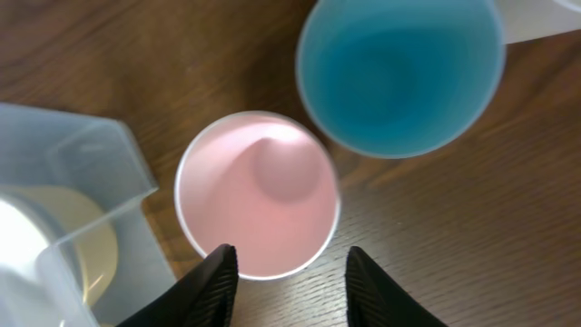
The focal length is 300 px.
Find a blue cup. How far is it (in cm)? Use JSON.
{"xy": [400, 58], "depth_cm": 18.5}
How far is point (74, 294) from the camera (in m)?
0.136
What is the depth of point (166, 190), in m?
0.232
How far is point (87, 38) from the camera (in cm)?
22.7
